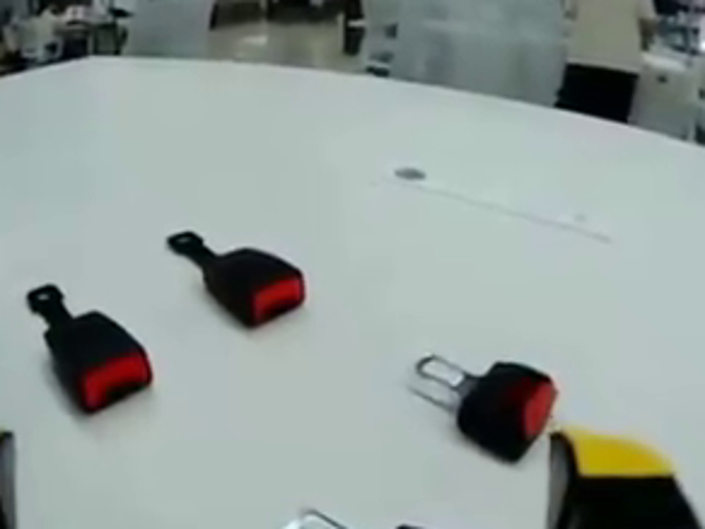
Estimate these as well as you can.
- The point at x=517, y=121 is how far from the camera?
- Estimated at 909 mm.
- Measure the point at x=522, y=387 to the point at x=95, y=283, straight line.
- Around 324 mm, point to point.
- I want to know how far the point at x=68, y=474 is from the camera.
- Roughly 220 mm from the viewpoint.
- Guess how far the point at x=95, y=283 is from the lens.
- Estimated at 374 mm.
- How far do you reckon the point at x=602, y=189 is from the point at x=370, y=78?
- I get 737 mm.
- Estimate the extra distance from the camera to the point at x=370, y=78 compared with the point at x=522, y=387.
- By about 933 mm.
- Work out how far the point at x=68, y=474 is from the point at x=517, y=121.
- The distance is about 911 mm.
